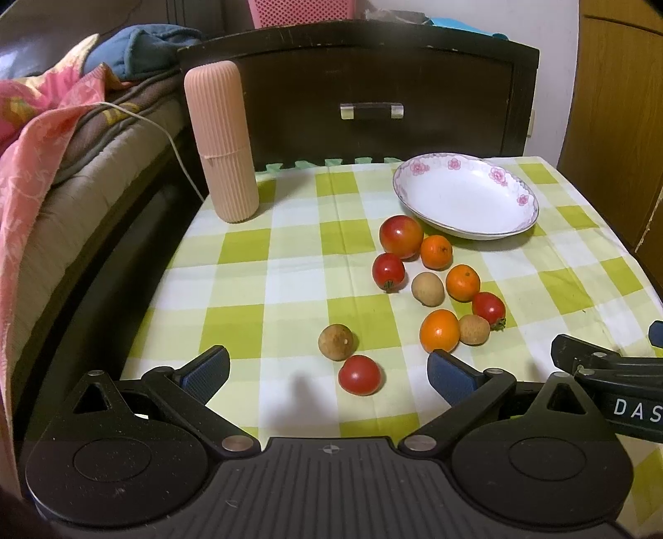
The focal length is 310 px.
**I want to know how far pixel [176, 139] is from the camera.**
around 394 mm

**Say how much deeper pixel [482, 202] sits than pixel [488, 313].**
around 121 mm

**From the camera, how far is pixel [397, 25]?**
around 307 mm

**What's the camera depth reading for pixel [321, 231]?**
around 345 mm

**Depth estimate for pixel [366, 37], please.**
around 323 mm

